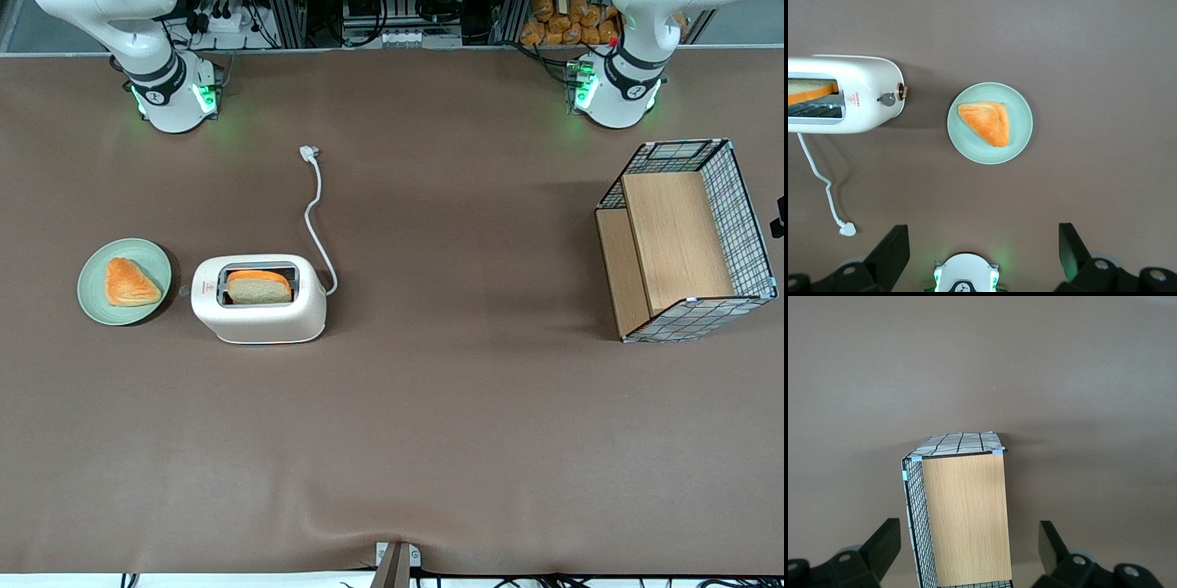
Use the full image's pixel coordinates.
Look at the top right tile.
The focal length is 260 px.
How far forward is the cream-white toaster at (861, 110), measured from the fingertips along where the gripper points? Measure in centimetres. Approx. 29.0 cm.
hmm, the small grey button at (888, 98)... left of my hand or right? Left.
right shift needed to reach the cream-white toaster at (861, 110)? No.
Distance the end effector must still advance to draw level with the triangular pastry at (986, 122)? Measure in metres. Approx. 0.417 m.
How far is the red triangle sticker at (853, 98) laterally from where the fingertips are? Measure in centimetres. Left 24.6 cm.
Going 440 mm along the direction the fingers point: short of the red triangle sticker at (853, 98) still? No.
